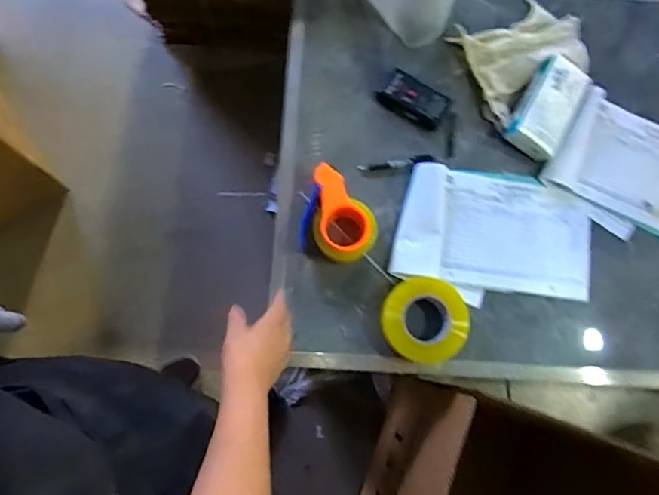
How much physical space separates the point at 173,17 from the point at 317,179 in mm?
801

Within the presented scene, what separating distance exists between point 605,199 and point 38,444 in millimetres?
951

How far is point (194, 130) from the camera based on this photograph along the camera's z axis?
55.12 inches

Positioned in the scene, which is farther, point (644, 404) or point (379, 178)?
point (644, 404)

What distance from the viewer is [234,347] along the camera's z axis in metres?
0.533

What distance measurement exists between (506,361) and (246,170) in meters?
0.868

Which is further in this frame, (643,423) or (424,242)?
(643,423)

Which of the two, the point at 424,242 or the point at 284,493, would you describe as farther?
the point at 284,493

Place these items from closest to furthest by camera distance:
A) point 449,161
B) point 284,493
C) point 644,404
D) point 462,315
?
point 462,315, point 449,161, point 284,493, point 644,404

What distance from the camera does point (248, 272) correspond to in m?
1.360

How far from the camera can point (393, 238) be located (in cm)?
86.6

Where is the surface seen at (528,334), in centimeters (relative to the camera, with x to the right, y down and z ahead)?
(33.6, 14.7, 82.0)

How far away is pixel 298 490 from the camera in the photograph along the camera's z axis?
1179 millimetres

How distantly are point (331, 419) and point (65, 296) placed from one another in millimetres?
791

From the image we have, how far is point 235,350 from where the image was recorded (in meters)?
0.526

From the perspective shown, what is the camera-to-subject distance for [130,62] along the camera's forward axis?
5.007ft

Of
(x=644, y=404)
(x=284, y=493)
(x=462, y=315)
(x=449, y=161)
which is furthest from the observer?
(x=644, y=404)

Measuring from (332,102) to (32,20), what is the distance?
1.099 metres

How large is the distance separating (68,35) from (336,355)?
51.14 inches

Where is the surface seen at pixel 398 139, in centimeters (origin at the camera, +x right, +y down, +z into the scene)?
(12.9, -20.2, 90.9)

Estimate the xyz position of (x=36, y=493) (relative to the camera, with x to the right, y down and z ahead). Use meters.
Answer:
(-0.130, 0.109, 0.215)

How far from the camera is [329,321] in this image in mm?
843

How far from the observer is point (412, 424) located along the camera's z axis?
991 millimetres
